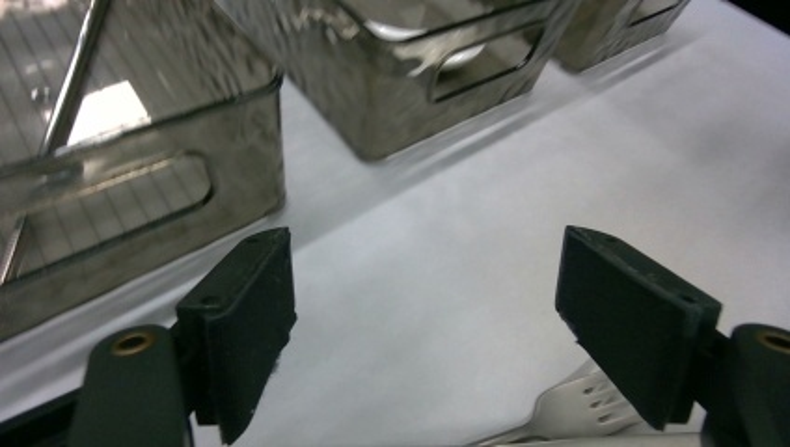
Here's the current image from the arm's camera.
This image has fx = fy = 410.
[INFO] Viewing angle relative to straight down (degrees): 34
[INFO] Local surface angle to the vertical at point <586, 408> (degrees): 88
